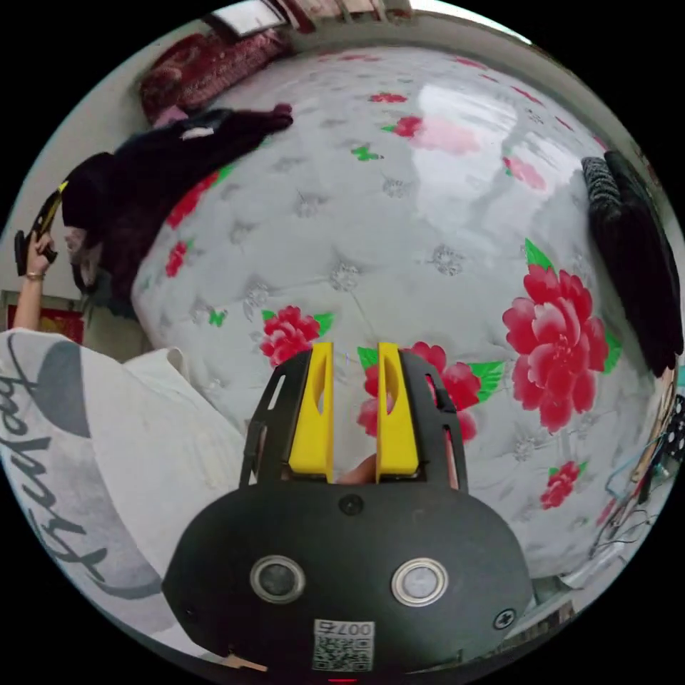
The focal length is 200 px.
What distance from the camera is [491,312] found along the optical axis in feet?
0.583

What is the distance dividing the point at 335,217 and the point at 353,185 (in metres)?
0.061

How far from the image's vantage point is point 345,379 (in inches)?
8.04

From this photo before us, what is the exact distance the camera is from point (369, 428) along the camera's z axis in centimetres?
19.5

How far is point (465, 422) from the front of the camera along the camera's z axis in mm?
177

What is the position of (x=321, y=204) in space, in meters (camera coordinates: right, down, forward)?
(-0.029, -0.188, 0.223)

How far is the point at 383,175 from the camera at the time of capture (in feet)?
0.681

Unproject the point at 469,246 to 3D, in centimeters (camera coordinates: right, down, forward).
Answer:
(14.1, -11.3, 18.2)

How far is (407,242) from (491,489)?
295 millimetres

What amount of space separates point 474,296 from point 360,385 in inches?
6.00

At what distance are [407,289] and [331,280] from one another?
0.268 ft

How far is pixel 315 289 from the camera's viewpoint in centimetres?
21.7

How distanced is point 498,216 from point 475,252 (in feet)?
0.245

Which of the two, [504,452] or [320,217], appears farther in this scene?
[320,217]

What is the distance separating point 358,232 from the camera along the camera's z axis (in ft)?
0.686

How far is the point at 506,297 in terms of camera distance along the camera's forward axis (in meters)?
0.174

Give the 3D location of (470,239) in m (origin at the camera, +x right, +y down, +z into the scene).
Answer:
(0.143, -0.123, 0.181)

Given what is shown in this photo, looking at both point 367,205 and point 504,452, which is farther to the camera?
point 367,205

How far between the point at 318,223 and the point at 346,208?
0.130 ft

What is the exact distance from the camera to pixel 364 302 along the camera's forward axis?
8.01 inches
